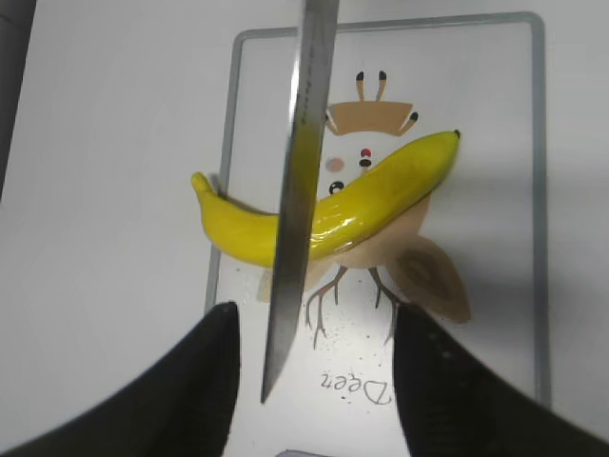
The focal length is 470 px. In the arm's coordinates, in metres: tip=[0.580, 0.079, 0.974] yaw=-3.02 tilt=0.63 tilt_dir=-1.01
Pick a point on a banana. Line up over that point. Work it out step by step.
Banana: pixel (352, 214)
Going straight down, the gripper lands at: (399, 324)
Offset right in the image ≈ -0.021 m
Offset up in the image ≈ 0.065 m
Image right, in the arm's axes = (cos(yaw), sin(yaw)) = (cos(-3.02), sin(-3.02)) = (-0.993, -0.121)
Image up, in the arm's axes = (-sin(yaw), cos(yaw)) = (0.121, -0.993)
Move = offset right * image right + offset up * image up = -0.021 * (-0.993, -0.121) + 0.065 * (0.121, -0.993) = (0.029, -0.062) m
Target = tip + move = (0.580, 0.079) + (0.029, -0.062) = (0.609, 0.017) m
Length of the move = sqrt(0.029^2 + (-0.062)^2) = 0.068 m
Lined up already (within 0.02 m)? 0.068 >= 0.02, so no
